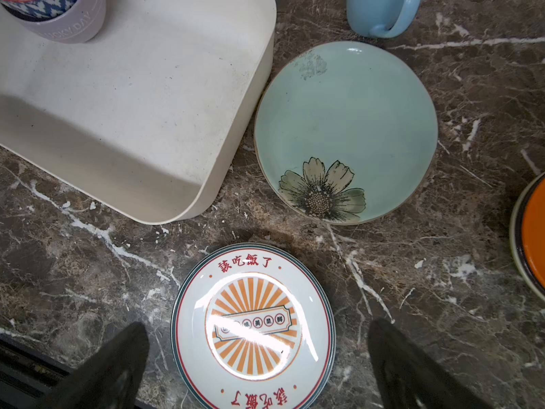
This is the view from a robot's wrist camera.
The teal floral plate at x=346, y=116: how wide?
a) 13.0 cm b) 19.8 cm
b
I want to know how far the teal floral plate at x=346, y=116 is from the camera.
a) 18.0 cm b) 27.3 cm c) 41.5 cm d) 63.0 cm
b
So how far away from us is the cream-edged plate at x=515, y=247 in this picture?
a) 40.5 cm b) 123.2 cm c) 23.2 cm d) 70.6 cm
c
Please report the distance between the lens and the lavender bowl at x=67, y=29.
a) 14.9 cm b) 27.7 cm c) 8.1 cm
b
